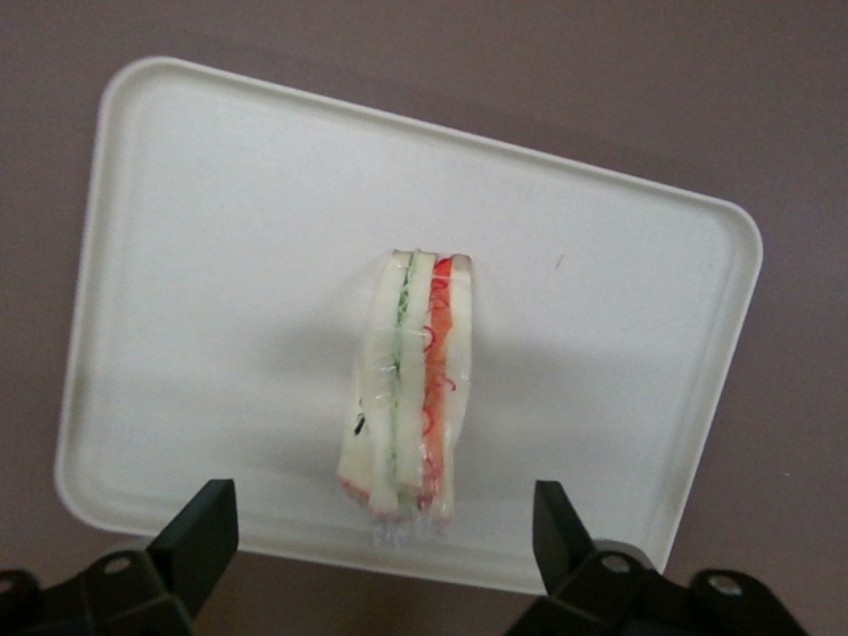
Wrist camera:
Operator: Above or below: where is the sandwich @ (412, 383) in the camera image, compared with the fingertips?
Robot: above
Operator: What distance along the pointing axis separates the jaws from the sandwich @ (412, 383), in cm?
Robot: 7.9 cm
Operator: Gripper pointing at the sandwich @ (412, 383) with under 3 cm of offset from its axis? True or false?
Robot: true
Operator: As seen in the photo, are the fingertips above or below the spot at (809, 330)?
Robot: below
